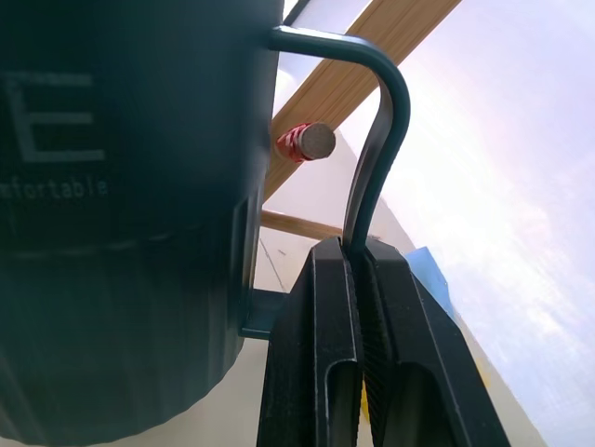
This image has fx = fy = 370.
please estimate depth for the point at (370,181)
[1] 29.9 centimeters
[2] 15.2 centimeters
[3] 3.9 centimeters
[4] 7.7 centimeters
4

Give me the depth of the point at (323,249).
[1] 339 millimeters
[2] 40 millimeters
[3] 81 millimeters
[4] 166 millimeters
3

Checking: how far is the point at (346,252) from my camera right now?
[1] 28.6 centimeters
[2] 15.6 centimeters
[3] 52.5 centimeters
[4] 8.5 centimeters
4

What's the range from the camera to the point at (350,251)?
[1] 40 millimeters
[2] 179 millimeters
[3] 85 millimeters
3

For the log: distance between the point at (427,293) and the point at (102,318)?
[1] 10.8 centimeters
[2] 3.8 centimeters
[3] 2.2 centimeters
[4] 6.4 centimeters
4

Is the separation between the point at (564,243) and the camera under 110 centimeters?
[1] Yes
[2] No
1

